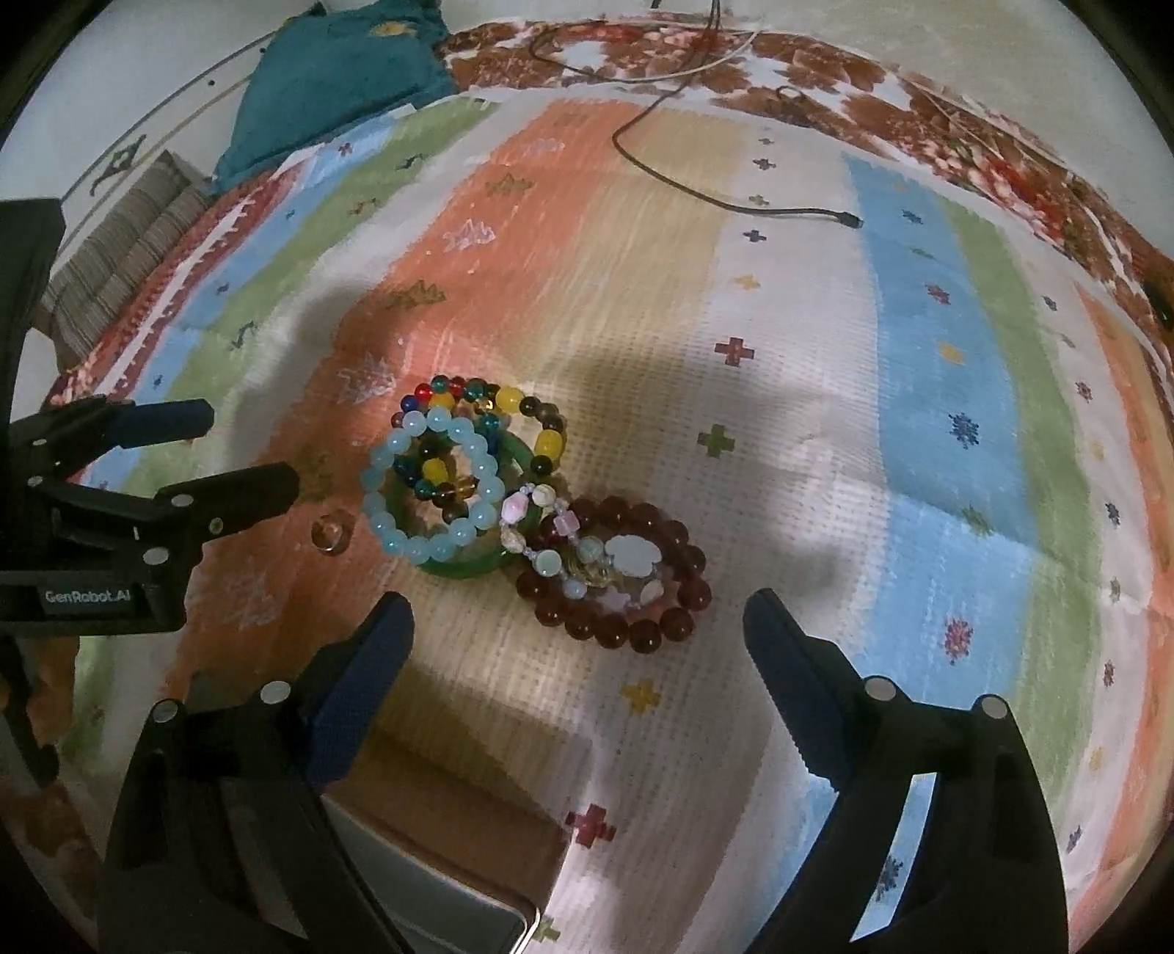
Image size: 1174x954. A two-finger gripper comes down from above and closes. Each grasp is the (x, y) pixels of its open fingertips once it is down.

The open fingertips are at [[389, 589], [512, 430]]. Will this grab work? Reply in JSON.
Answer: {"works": true}

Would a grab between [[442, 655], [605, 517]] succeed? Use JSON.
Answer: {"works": false, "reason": "slips"}

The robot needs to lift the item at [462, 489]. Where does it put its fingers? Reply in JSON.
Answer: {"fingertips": [[387, 587], [523, 446]]}

